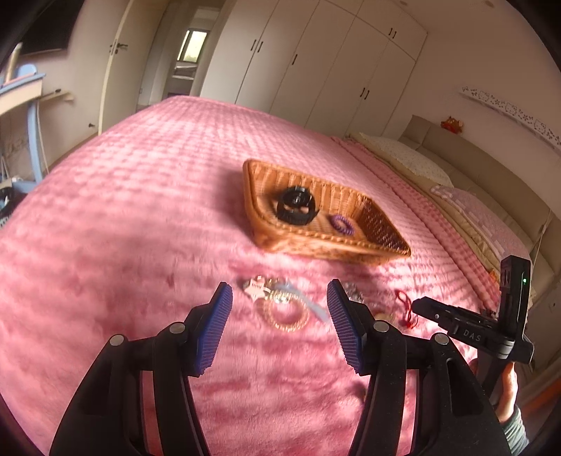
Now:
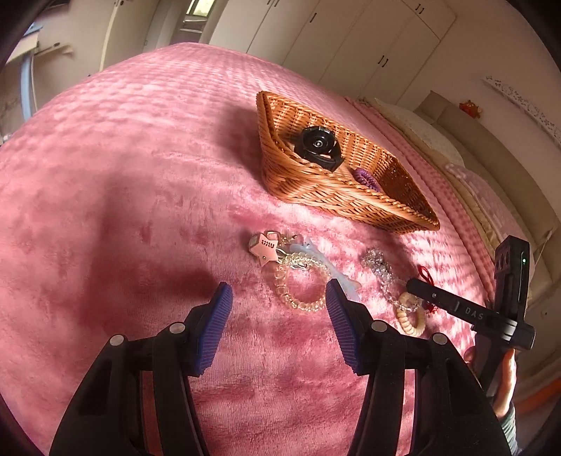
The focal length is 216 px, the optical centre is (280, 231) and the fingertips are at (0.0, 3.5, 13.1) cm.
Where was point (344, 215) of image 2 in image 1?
[321, 257]
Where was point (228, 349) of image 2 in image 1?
[231, 355]
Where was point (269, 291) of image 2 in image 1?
[259, 318]
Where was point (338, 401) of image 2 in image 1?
[316, 396]
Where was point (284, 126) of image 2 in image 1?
[268, 187]
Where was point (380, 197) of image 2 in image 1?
[344, 241]
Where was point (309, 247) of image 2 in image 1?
[289, 286]
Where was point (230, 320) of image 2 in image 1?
[232, 337]
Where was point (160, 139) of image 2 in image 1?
[170, 208]
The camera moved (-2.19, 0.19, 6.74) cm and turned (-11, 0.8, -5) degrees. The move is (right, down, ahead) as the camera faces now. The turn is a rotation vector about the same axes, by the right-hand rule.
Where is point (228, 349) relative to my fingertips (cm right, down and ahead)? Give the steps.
Match in image 1: (231, 355)
Lens distortion: too large to triangulate
Depth by eye ≈ 11.1 cm
Right of the camera ≈ -3.0 cm
Down from the camera ≈ 6.9 cm
From the fingertips = (right, down, depth) - fingertips = (-3.0, 6.9, 11.1) - (0.0, 3.5, 13.1) = (-3.0, 3.4, -2.0) cm
Between the fingers? no
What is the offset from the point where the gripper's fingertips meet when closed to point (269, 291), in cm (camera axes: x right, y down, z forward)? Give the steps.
Match in image 1: (259, 318)
Lens distortion: too large to triangulate
Depth by eye ≈ 14.8 cm
Right of the camera = (x - centre x) × depth / focal length = (269 - 280) × 14.8 / 216 = -0.8 cm
Down from the camera = (y - centre y) × depth / focal length = (291 - 231) × 14.8 / 216 = 4.1 cm
From the fingertips = (right, down, depth) - fingertips = (-0.8, 4.1, 14.8) - (0.0, 3.5, 13.1) = (-0.8, 0.6, 1.7) cm
Between the fingers? no
